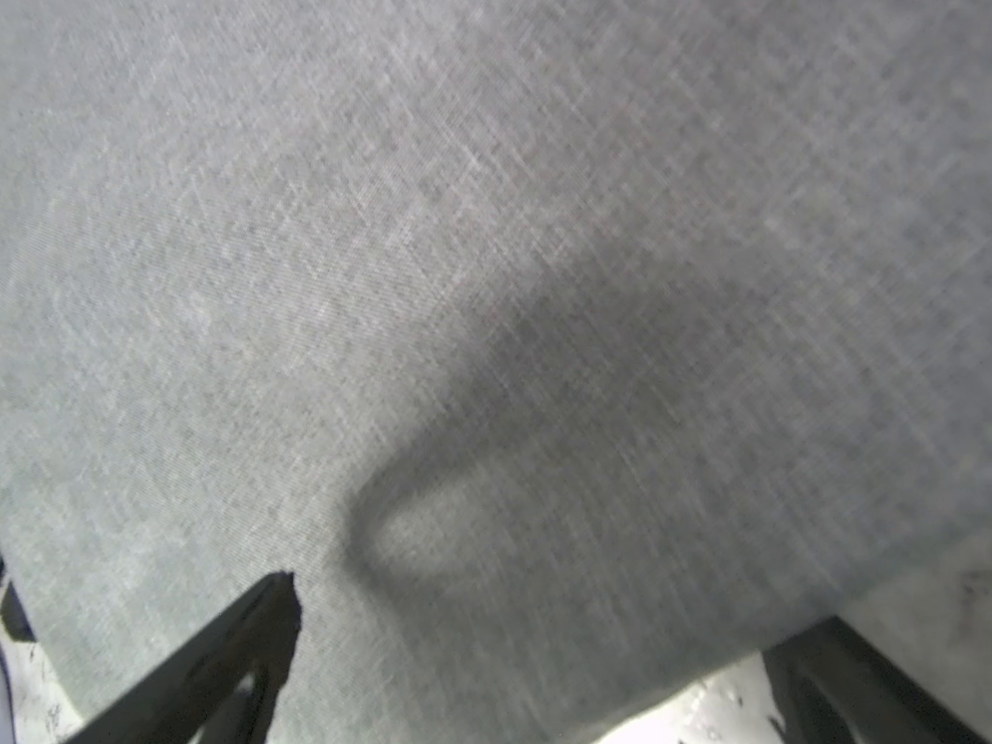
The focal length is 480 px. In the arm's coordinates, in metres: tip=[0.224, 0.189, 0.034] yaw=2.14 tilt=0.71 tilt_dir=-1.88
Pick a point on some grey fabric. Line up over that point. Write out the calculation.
Grey fabric: pixel (558, 280)
Spot straight below the gripper: (538, 617)
Gap right in the picture ≈ 0.008 m
Gap up in the picture ≈ 0.060 m
Picture right, in the arm's axes = (cos(yaw), sin(yaw)) = (cos(2.14), sin(2.14)) = (-0.539, 0.842)
Picture up, in the arm's axes = (-sin(yaw), cos(yaw)) = (-0.842, -0.539)
Move = gap right * picture right + gap up * picture up = 0.008 * (-0.539, 0.842) + 0.060 * (-0.842, -0.539) = (-0.055, -0.026) m
Target = tip + move = (0.224, 0.189) + (-0.055, -0.026) = (0.169, 0.163) m
Distance to move = sqrt((-0.055)^2 + (-0.026)^2) = 0.061 m
Lined up before the move (within 0.02 m)? 0.061 >= 0.02, so no
